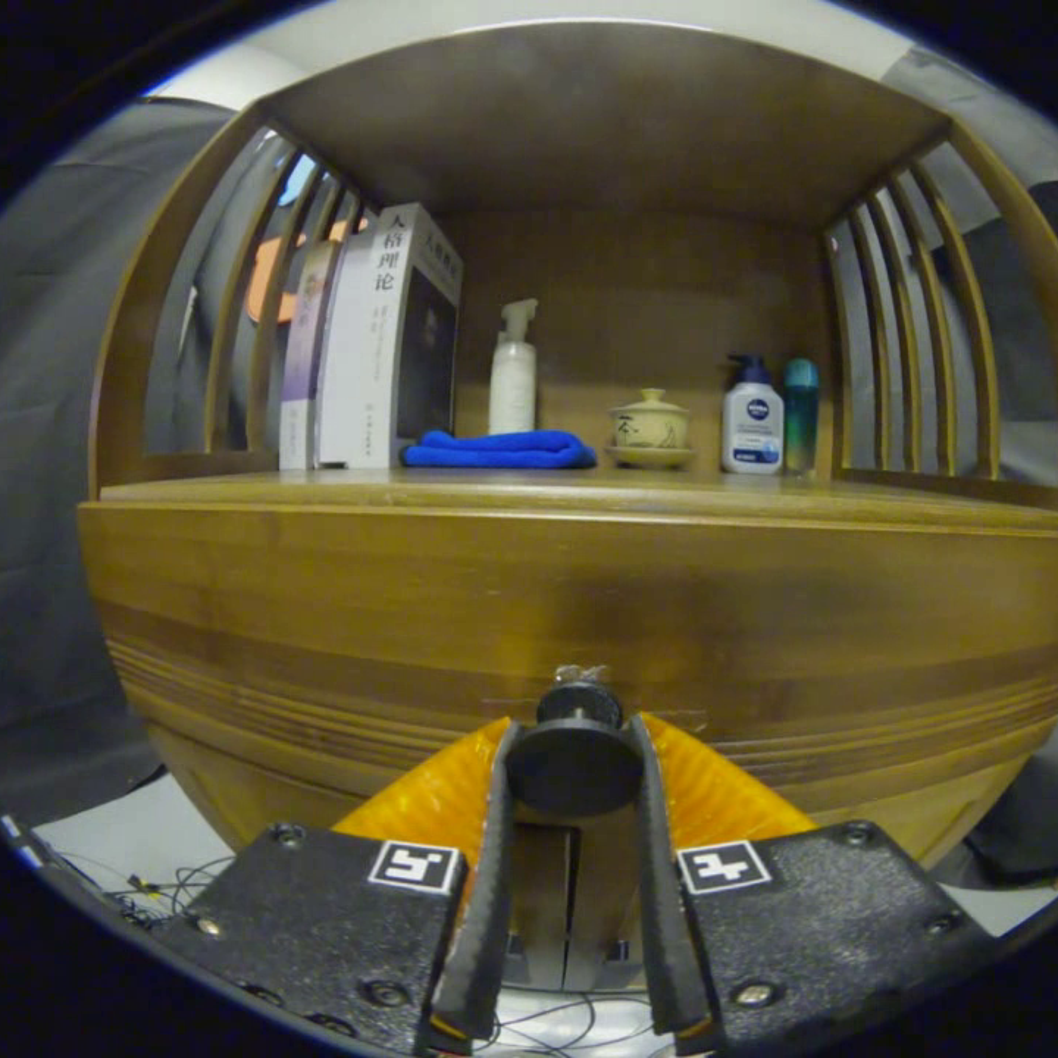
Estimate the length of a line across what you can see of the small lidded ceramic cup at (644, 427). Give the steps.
True span ≈ 6.7 cm
Edges: (611, 426), (687, 430)
Span in pixels = sqrt((687 - 611)^2 + (430 - 426)^2) = 76 px
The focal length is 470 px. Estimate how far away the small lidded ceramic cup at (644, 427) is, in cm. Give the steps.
Distance = focal length * true span / span in pixels = 470 * 6.7 / 76 = 41.4 cm
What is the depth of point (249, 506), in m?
0.143
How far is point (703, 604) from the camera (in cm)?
13.8
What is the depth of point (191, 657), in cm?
15.0
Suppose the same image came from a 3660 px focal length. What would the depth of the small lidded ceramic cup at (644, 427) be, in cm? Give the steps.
Distance = focal length * true span / span in pixels = 3660 * 6.7 / 76 = 322.7 cm
